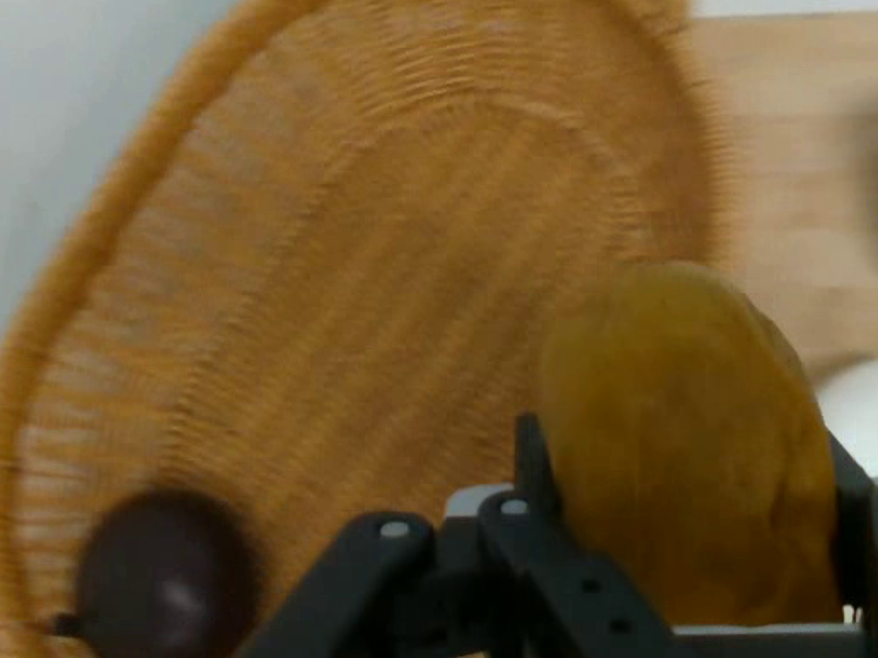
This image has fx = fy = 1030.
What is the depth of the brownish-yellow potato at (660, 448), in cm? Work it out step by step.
Real size ~ 4.2 cm
Opposite edges: (551, 457), (825, 436)
Size in the image = sqrt((825 - 551)**2 + (457 - 436)**2) = 275 px
Distance = focal length * real size / size in the image = 1030 * 4.2 / 275 = 15.7 cm
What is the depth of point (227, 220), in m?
0.48
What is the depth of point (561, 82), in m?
0.45
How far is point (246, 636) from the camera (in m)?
0.42
